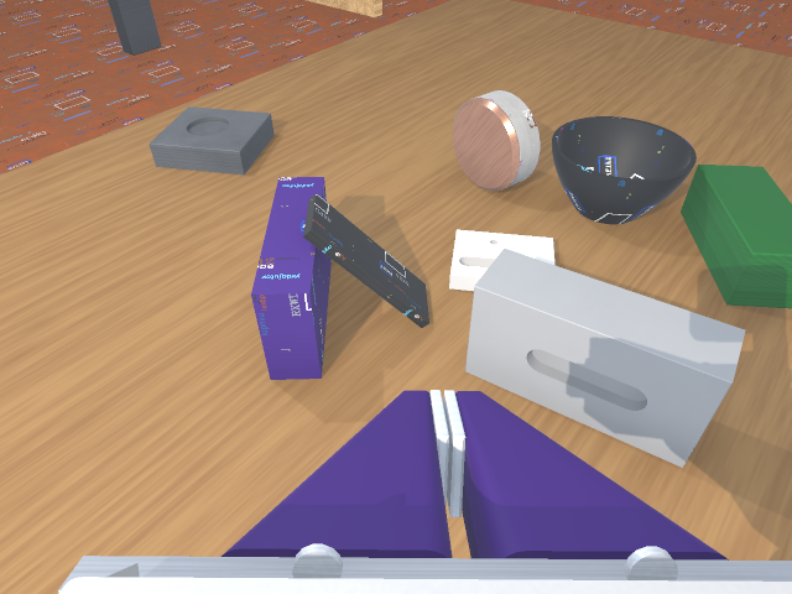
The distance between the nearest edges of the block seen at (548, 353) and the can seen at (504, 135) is 17cm.
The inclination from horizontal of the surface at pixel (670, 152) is 72°.
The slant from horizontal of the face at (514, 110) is 28°.
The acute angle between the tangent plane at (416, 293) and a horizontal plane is 47°.
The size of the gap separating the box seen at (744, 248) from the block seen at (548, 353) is 12cm.
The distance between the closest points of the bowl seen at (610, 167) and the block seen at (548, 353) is 14cm.
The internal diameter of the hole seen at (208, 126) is 4cm.
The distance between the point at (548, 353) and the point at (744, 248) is 18cm.
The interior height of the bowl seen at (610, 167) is 5cm.
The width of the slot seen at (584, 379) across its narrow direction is 2cm.
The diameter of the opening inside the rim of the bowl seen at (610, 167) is 11cm.
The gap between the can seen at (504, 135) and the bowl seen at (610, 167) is 1cm.
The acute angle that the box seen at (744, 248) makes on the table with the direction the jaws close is 85°.
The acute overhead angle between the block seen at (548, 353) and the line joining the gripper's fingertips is 32°.
